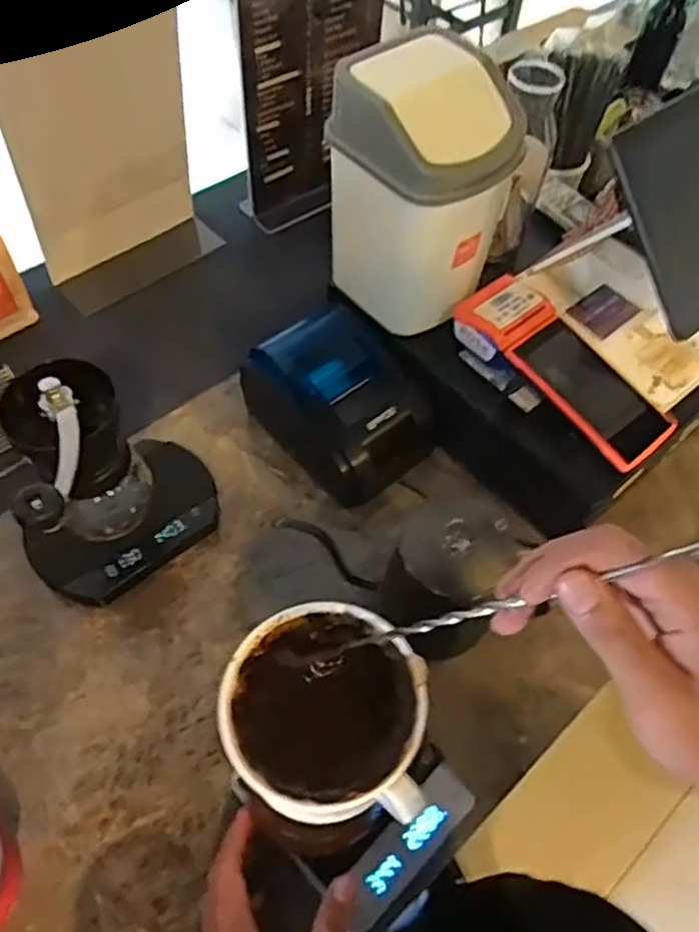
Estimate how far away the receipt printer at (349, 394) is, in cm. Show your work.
Opposite edges: (278, 332), (398, 480)
Real span ~ 19.6 cm
Apparent span = sqrt((398 - 278)**2 + (480 - 332)**2) = 191 px
Focal length ~ 690 px
Depth = focal length * real span / apparent span = 690 * 19.6 / 191 = 70.8 cm
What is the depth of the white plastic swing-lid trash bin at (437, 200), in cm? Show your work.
Opposite edges: (424, 27), (424, 333)
Real span ~ 27.4 cm
Apparent span = 333 - 27 = 306 px
Depth = focal length * real span / apparent span = 690 * 27.4 / 306 = 61.8 cm
